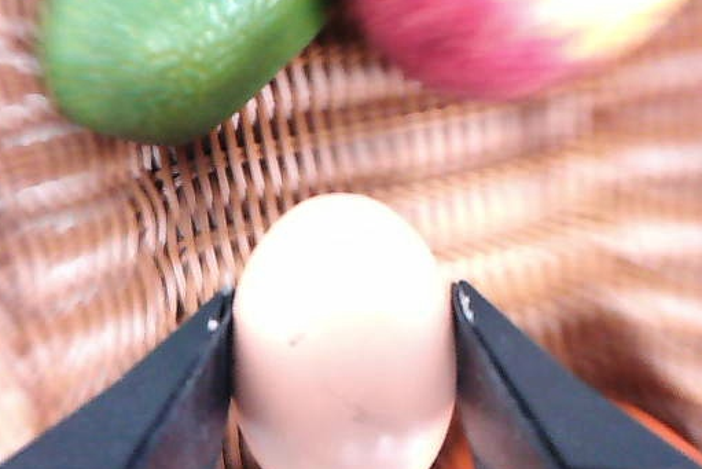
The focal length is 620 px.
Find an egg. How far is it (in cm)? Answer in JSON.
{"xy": [345, 356], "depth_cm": 9.8}
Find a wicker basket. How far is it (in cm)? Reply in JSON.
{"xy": [601, 204], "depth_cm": 18.5}
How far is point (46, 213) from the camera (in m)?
0.156
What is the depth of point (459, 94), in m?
0.147
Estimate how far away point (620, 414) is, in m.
0.080
